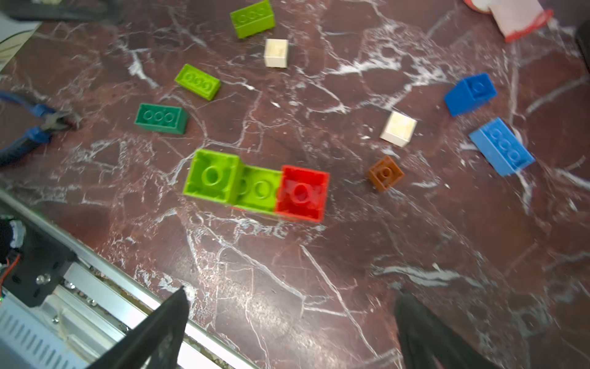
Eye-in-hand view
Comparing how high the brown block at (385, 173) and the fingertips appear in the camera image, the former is higher.
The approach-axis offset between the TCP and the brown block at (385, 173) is 0.19m.
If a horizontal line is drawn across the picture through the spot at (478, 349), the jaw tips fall above it.
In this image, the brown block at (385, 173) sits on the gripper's right.
